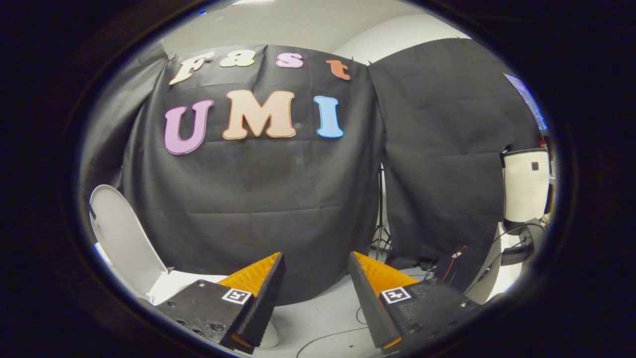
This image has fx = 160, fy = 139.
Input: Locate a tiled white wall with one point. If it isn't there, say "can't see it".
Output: can't see it
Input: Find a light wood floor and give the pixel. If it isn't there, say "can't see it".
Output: can't see it
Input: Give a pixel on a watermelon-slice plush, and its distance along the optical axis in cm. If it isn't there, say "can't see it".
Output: can't see it
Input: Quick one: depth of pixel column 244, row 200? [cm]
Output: 61.3
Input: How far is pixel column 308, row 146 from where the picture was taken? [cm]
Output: 76.8
